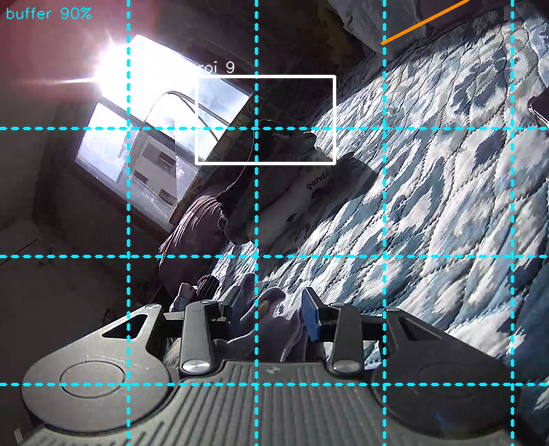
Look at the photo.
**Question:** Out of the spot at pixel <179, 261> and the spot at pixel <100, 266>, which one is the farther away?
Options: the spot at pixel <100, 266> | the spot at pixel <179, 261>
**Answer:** the spot at pixel <100, 266>

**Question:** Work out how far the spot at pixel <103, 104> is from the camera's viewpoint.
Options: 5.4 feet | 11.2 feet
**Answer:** 5.4 feet

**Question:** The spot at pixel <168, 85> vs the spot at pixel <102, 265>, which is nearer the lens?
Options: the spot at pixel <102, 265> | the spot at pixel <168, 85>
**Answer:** the spot at pixel <168, 85>

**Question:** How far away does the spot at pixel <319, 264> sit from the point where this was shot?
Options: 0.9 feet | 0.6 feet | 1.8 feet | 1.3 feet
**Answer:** 0.9 feet

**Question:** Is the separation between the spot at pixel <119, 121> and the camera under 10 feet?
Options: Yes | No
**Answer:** Yes

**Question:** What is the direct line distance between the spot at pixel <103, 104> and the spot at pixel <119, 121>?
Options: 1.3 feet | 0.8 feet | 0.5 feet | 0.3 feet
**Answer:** 0.8 feet

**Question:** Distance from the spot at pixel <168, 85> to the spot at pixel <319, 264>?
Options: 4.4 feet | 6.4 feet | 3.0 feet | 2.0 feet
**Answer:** 6.4 feet

